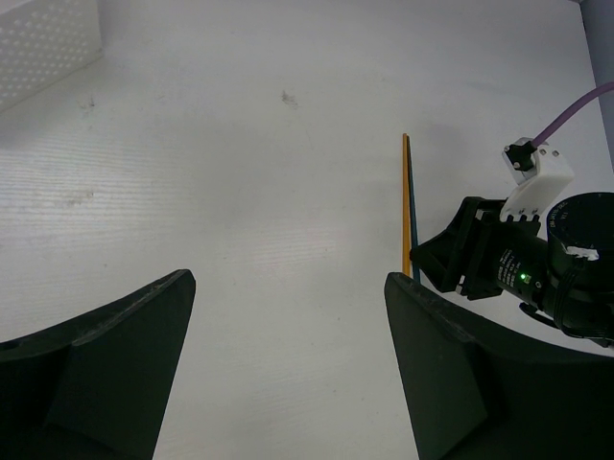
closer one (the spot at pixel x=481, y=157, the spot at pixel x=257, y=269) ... the spot at pixel x=257, y=269
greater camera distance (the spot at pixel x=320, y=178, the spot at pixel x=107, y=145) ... the spot at pixel x=320, y=178
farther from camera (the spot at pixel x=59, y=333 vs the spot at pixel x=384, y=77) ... the spot at pixel x=384, y=77
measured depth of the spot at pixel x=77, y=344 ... 3.0 inches
